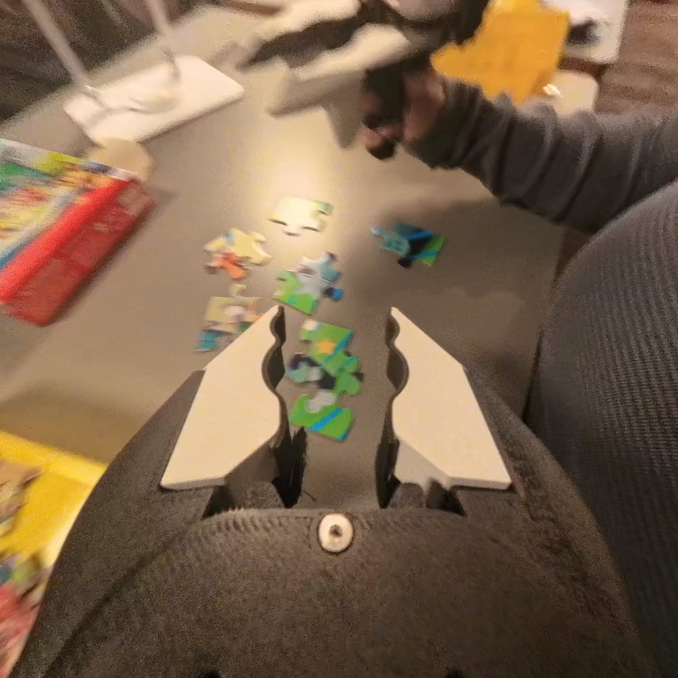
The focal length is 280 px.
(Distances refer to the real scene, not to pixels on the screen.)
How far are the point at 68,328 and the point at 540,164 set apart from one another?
1.529ft

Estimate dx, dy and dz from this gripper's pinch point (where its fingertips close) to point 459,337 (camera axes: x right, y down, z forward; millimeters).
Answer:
(108, 14, 103)

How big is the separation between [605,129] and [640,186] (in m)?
0.059

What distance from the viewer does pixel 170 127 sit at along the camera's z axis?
1.334 feet

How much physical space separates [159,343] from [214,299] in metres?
0.063

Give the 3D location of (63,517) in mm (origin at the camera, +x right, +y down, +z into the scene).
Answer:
(-192, 124, 198)

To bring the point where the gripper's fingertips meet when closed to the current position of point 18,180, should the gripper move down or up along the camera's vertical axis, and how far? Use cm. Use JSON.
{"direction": "up", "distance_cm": 15.2}

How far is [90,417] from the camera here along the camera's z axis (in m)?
0.231

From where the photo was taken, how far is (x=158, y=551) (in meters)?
0.050

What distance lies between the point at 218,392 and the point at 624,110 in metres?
2.442

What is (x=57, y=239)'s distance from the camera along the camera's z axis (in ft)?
0.860

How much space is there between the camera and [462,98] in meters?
0.246

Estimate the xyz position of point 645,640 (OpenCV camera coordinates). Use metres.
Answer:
(0.133, 0.131, 0.123)

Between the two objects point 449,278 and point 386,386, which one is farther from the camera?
point 449,278

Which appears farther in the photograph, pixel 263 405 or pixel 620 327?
pixel 620 327

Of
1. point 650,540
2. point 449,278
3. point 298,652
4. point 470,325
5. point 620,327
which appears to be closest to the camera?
point 298,652

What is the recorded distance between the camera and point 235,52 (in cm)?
50.3

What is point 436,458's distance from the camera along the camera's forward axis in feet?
0.219

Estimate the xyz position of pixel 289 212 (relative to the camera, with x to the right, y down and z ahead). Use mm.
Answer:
(-58, -145, 327)

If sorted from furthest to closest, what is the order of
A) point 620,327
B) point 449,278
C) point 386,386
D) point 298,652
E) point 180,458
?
point 449,278, point 386,386, point 620,327, point 180,458, point 298,652

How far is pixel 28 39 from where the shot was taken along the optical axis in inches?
83.74

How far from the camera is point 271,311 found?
125 mm

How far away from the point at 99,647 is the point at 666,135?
42.0 cm

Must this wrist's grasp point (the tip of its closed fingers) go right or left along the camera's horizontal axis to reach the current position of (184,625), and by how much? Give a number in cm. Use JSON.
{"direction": "left", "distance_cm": 2.2}

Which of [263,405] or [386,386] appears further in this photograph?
[386,386]

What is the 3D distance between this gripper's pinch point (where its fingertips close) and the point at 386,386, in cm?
10.8

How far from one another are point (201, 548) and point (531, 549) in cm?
5.8
